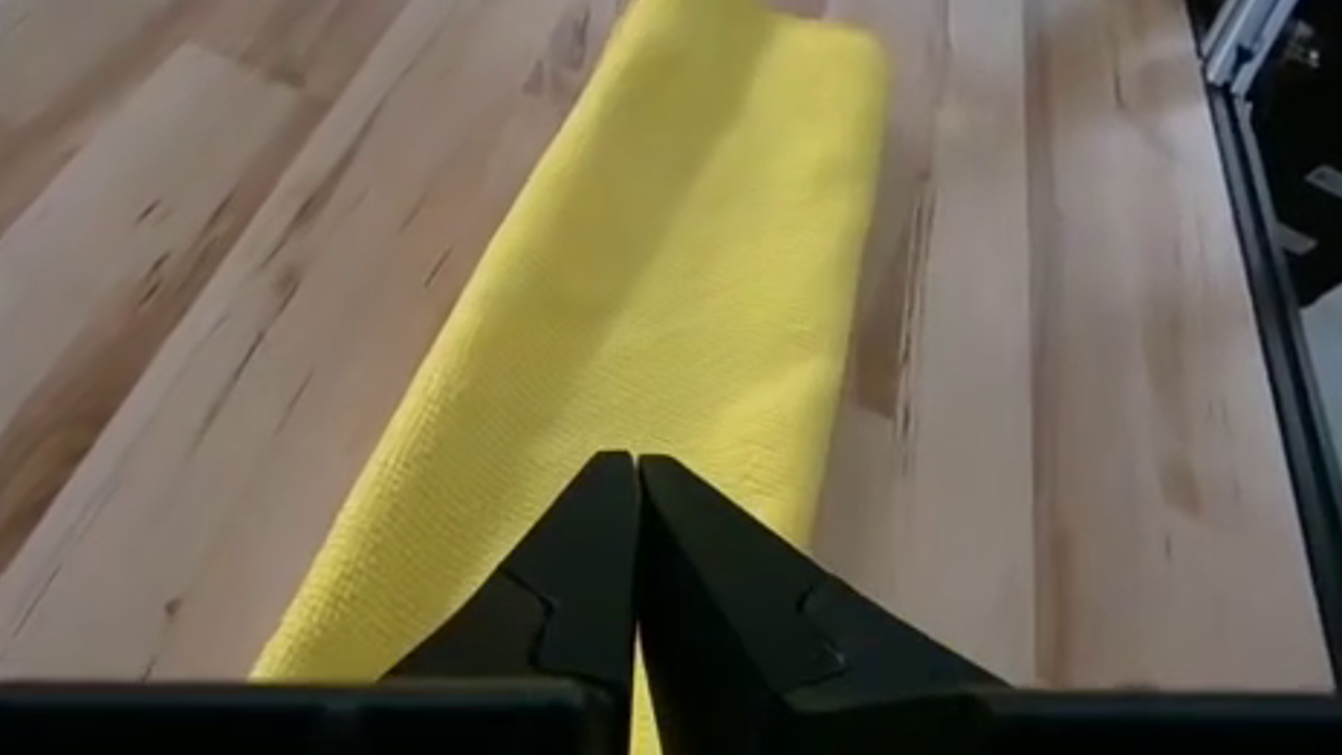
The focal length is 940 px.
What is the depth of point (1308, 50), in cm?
49.5
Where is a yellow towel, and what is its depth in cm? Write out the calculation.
Pixel: (646, 334)
Edges: (470, 286), (816, 485)
Size in pixels = √((816 - 470)² + (485 - 286)²) = 399 px
True size ≈ 10.0 cm
Depth = focal length × true size / size in pixels = 940 × 10.0 / 399 = 23.6 cm
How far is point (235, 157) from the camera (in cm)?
24.2
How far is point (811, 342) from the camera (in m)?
0.256
